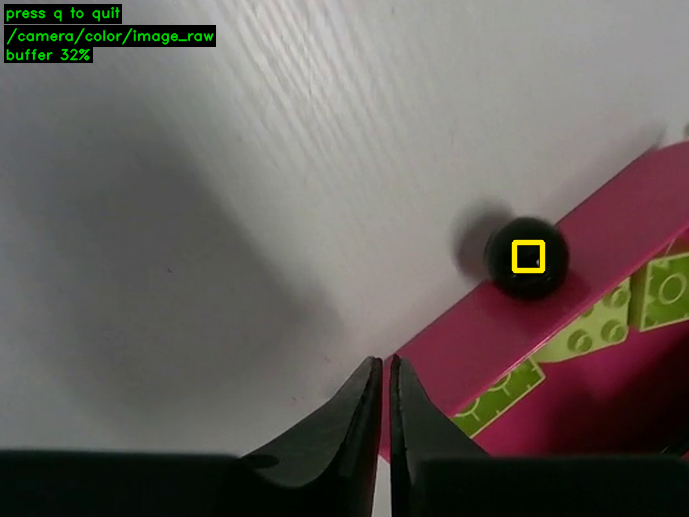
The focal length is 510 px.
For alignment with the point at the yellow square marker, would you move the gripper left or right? right
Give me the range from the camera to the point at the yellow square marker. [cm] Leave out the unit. 17.5
